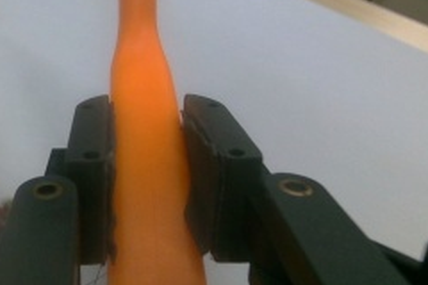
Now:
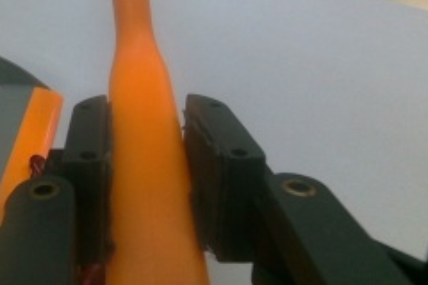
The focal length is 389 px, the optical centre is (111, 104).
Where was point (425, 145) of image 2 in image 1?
[353, 176]
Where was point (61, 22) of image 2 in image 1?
[14, 10]
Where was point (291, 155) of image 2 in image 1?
hidden
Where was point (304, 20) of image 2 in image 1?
[264, 33]
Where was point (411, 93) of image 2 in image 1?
[352, 121]
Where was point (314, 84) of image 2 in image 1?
[258, 102]
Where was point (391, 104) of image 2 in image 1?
[330, 130]
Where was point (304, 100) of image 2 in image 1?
[243, 118]
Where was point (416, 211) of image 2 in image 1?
hidden
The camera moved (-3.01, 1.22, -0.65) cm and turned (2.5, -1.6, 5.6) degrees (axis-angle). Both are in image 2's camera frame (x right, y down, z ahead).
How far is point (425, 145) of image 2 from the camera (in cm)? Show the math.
In image 1: (353, 176)
Lens distortion: small
Without the rotation = (353, 176) rotated by (-2.5, 1.6, -5.6) degrees = (377, 170)
Disparity in x = 377 − 425 = -48 px
Pixels from centre = 377 − 111 = 266 px
Depth = (focal length × move right − pixels from centre × move ahead) ÷ disparity = (389 × (-3.01) − 266 × (-0.65)) ÷ (-48) = (-1170.89 − (-172.9)) ÷ (-48) = -997.99 ÷ (-48) = 20.8 cm
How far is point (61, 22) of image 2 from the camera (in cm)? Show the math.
In image 1: (14, 10)
Lens distortion: small
Without the rotation = (14, 10) rotated by (-2.5, 1.6, -5.6) degrees = (19, 38)
Disparity in x = 19 − 61 = -42 px
Pixels from centre = 19 − 111 = -92 px
Depth = (focal length × move right − pixels from centre × move ahead) ÷ disparity = (389 × (-3.01) − (-92) × (-0.65)) ÷ (-42) = (-1170.89 − 59.8) ÷ (-42) = -1230.69 ÷ (-42) = 29.3 cm
